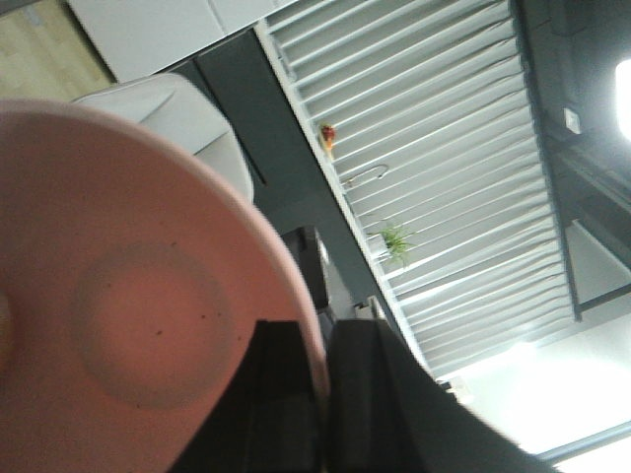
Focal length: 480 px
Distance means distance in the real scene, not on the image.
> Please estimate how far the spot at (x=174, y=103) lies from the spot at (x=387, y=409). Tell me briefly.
Roughly 40.1 inches in a straight line.
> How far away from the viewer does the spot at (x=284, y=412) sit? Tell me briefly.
Roughly 3.4 inches.
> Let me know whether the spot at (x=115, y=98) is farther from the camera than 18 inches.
Yes.
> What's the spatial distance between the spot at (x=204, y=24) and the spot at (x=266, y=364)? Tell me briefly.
Roughly 115.9 inches in a straight line.
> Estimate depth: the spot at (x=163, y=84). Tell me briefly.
I'd say 39.6 inches.
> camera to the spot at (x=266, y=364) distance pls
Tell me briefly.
It's 3.9 inches away.
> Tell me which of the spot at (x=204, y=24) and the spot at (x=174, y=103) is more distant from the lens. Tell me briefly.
That would be the spot at (x=204, y=24).
